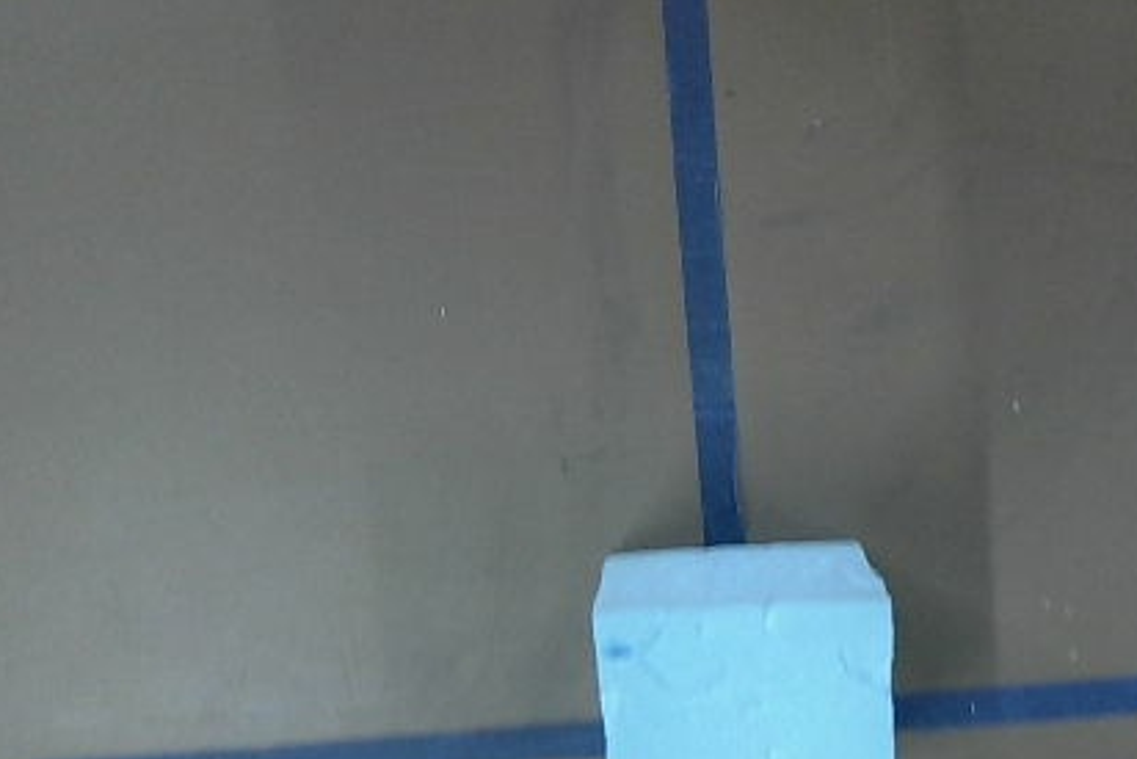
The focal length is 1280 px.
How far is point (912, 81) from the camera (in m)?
0.287
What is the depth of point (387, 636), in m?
0.309
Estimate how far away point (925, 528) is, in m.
0.308
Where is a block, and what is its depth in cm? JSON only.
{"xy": [740, 655], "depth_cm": 25.2}
